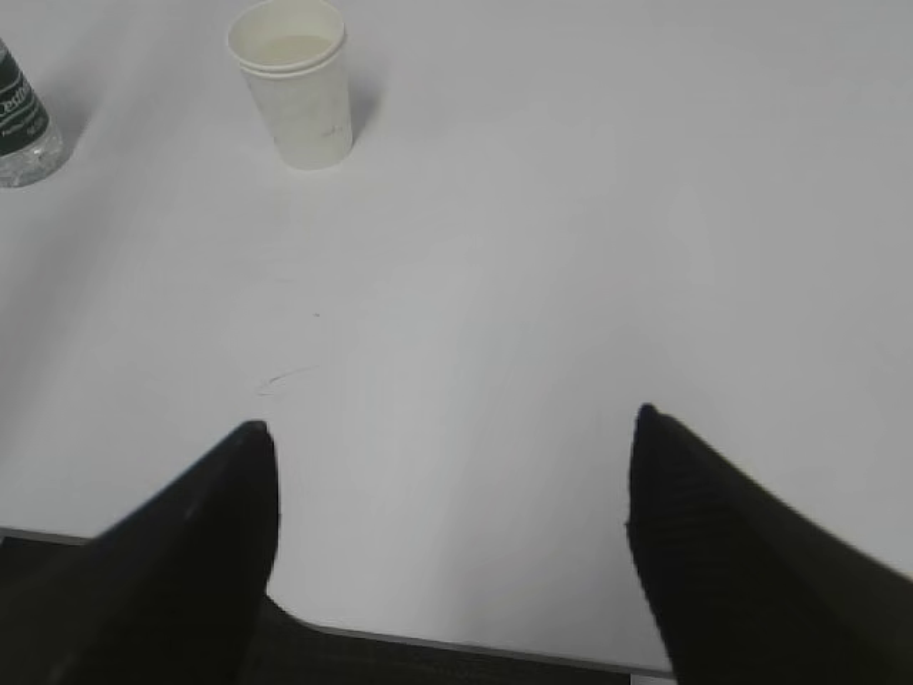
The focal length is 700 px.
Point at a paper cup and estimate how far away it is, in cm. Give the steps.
Pixel: (287, 43)
Opposite edges: (250, 87), (347, 81)
Apparent size = √((347 - 250)² + (87 - 81)²) = 97 px
Real size ≈ 5.8 cm
Distance = focal length × real size / apparent size = 700 × 5.8 / 97 = 41.9 cm
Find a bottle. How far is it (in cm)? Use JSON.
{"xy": [33, 153], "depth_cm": 45.8}
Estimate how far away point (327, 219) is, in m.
0.446
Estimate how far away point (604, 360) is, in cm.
38.0
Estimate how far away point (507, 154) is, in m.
0.472
